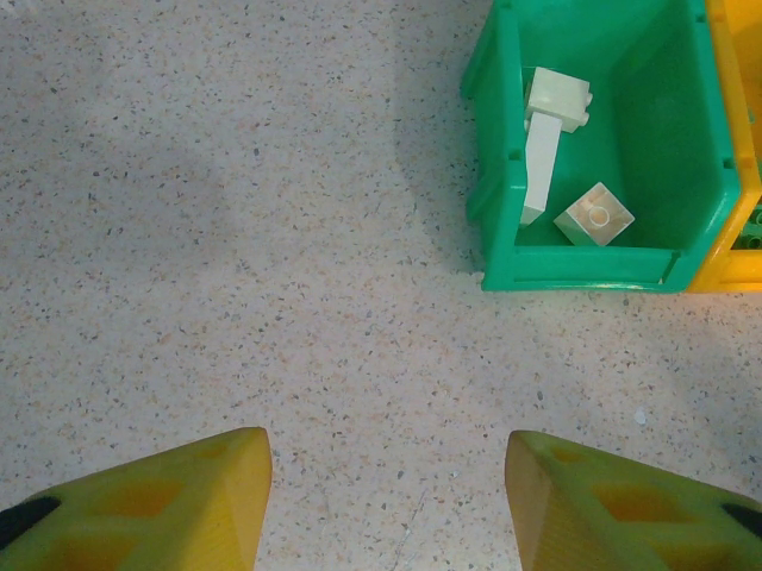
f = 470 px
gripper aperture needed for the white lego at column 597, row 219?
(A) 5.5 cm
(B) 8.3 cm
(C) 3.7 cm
C
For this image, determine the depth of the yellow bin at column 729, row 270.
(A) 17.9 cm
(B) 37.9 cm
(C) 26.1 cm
C
